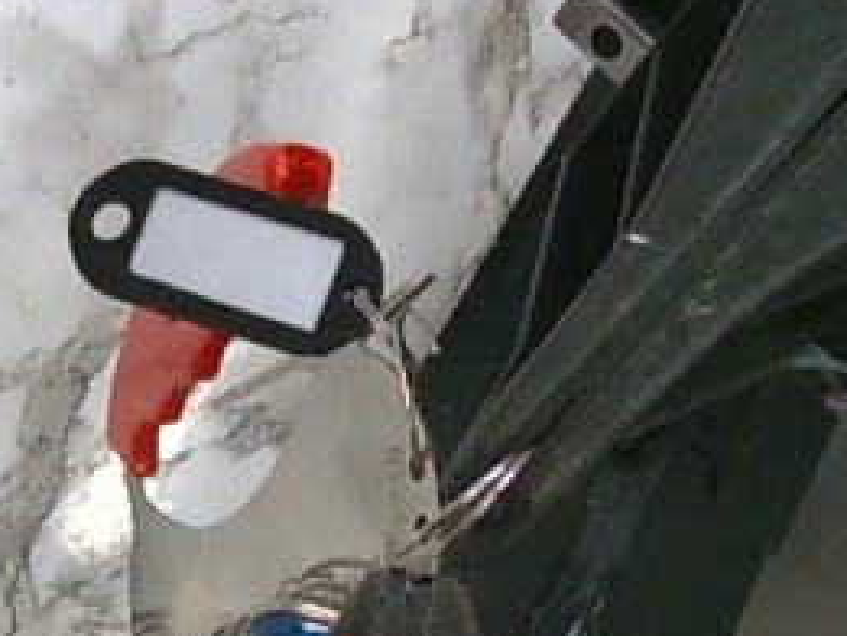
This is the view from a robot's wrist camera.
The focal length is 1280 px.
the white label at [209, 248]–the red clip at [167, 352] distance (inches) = 3
